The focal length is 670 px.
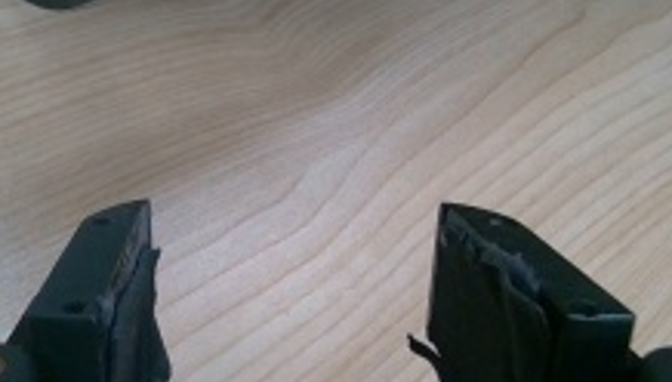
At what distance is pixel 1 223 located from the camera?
6.01 inches

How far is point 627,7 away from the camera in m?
0.31

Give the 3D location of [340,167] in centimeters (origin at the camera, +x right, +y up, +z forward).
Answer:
(0.1, 0.7, 20.6)

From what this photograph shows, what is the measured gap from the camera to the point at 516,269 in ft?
0.29

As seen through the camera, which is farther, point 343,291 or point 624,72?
point 624,72

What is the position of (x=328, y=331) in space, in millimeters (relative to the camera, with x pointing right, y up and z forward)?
(-2, -39, 183)

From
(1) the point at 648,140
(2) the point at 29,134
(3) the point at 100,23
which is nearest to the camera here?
(2) the point at 29,134

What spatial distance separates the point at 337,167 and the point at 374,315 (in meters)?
0.05

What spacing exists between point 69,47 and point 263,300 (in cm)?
8.8

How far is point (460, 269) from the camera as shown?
102 mm

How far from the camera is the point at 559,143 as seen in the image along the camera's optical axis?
0.838 ft

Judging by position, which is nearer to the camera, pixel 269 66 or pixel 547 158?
pixel 269 66

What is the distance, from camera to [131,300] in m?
0.09

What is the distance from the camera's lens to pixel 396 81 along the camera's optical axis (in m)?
0.23

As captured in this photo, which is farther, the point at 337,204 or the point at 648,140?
the point at 648,140

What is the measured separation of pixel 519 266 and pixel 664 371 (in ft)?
0.07

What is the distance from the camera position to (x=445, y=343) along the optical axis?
0.353 ft

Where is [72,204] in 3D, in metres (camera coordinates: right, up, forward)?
(-0.067, -0.003, 0.163)

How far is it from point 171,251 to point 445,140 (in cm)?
10.3

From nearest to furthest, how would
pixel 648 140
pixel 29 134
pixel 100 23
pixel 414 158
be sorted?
pixel 29 134
pixel 100 23
pixel 414 158
pixel 648 140

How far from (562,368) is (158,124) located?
13.5cm

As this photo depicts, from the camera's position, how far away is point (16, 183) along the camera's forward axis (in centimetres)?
15.8

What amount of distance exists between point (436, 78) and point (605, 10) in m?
0.10
